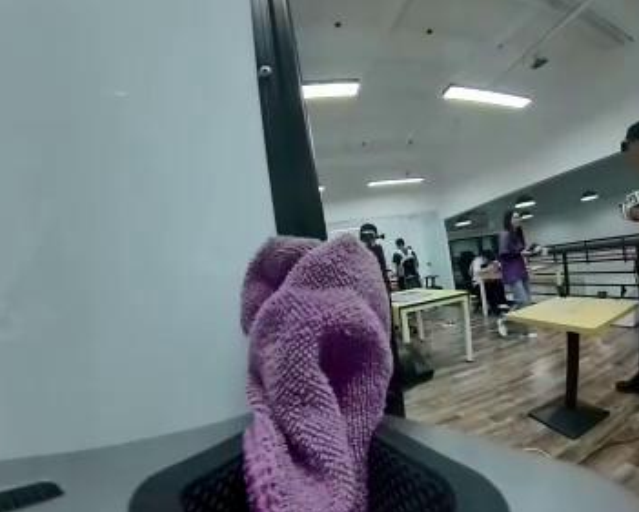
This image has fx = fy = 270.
- point-to-point distance the surface at <181, 57>–the surface at <383, 28>: 340cm
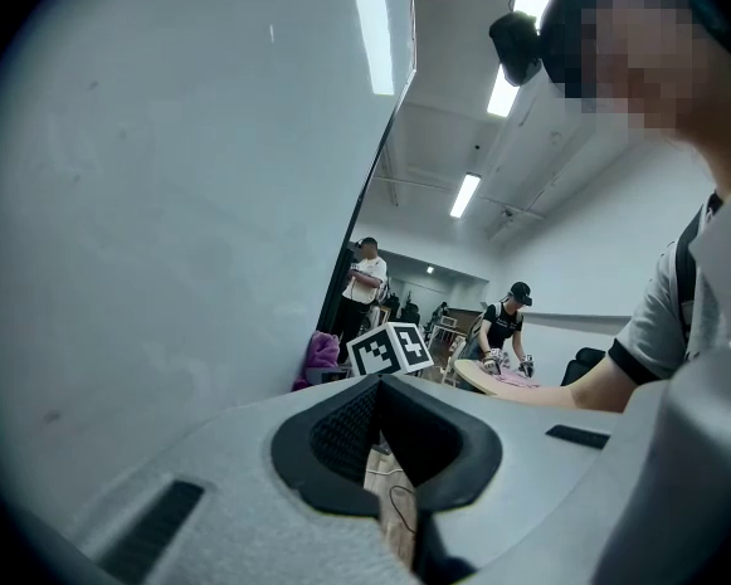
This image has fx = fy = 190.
- point-to-point distance the surface at <341, 233>–the surface at <223, 237>: 21cm
